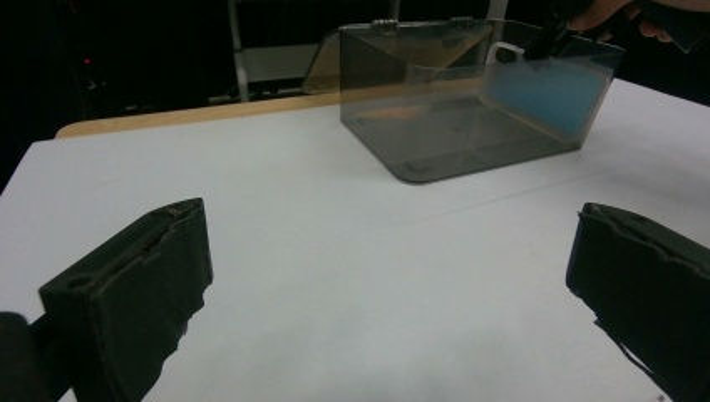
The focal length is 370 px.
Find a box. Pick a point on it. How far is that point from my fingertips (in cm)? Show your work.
Where the fingertips would meet: pixel (386, 225), depth ≈ 11.4 cm
Box: pixel (457, 109), depth ≈ 28.3 cm
Ahead = object depth - fingertip depth = 28.3 - 11.4 = 16.9 cm
Right of the fingertips ≈ 7.0 cm
Down from the fingertips ≈ -7.9 cm
Total distance = √(ahead² + right² + down²) = √(16.9² + 7.0² + (-7.9)²) = 19.9 cm
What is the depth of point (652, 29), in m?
0.33
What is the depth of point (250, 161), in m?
0.34
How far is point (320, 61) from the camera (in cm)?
44.2
